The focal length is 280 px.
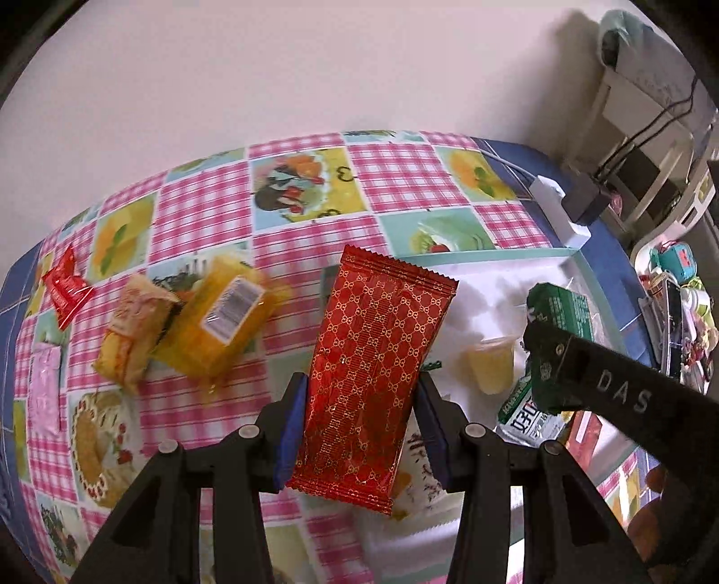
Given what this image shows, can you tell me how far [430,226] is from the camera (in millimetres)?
273

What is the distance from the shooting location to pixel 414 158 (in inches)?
12.70

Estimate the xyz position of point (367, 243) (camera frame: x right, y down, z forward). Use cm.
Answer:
(0.9, -6.2, 25.6)

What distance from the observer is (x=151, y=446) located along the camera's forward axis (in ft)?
0.51

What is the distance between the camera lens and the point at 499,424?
16.4 cm

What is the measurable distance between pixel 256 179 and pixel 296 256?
12.6 centimetres

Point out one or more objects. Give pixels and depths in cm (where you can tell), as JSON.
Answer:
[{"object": "red patterned packet", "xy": [373, 373], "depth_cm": 11.4}, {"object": "pink sachet", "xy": [45, 387]}, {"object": "orange packet", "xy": [220, 324], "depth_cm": 16.8}, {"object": "yellow wrapped cake", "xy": [135, 328], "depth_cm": 16.6}, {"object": "small red sachet", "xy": [68, 288]}]

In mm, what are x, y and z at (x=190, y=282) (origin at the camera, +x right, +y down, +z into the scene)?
(-157, -24, 225)

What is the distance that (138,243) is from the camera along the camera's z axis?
0.24 m

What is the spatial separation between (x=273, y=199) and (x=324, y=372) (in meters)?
0.23

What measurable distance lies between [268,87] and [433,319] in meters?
0.34

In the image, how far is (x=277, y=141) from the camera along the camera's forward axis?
313mm

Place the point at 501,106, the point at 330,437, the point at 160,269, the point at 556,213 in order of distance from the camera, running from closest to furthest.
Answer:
the point at 330,437 < the point at 160,269 < the point at 556,213 < the point at 501,106

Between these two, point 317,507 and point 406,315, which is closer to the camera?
point 406,315

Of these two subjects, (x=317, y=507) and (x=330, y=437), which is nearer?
(x=330, y=437)

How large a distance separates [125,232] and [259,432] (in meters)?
0.34

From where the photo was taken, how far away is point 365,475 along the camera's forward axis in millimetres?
100

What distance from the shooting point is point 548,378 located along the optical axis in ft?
0.37
